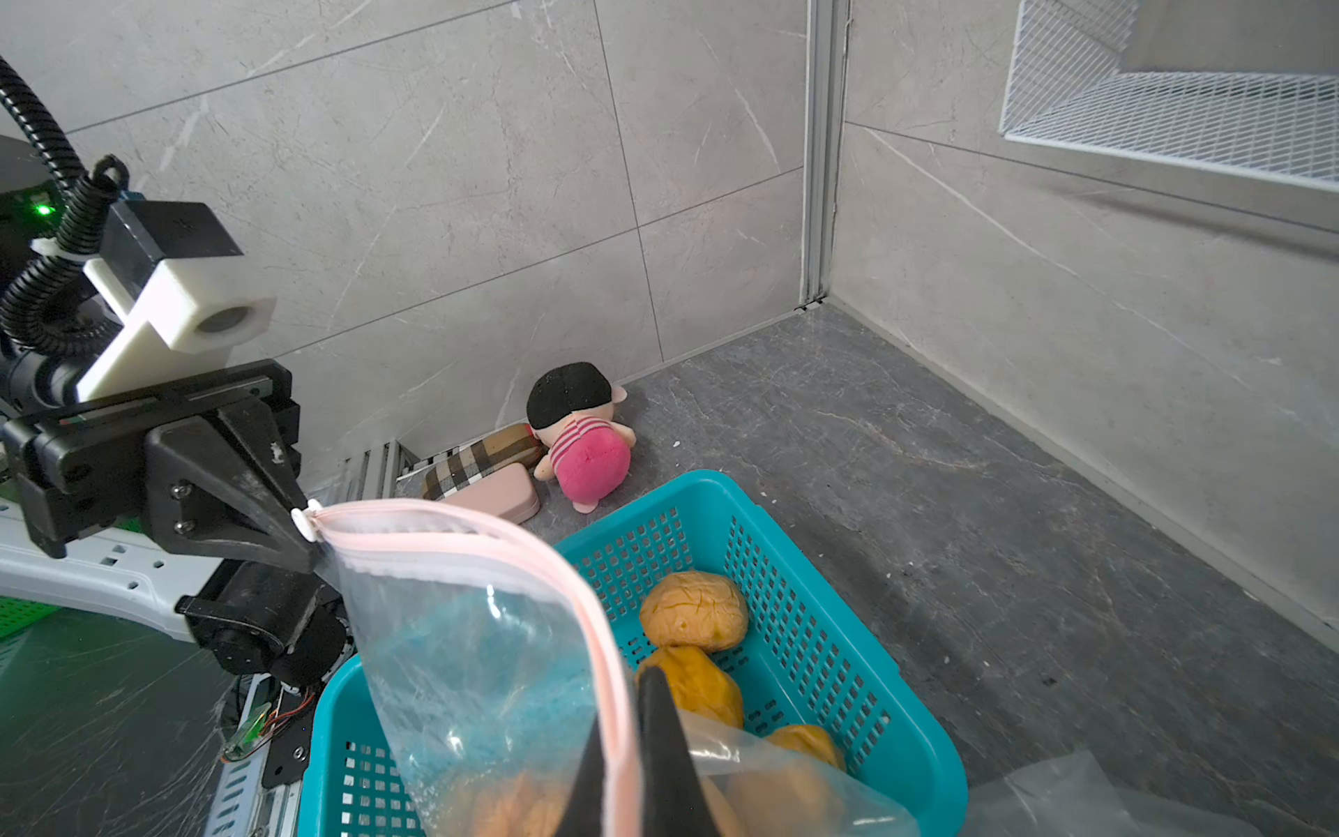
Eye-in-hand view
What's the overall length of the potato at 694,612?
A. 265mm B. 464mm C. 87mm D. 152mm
C
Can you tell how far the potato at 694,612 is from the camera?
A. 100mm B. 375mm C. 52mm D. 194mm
B
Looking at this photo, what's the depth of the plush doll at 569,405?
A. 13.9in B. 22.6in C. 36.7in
B
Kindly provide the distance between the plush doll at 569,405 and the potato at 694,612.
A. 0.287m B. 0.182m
A
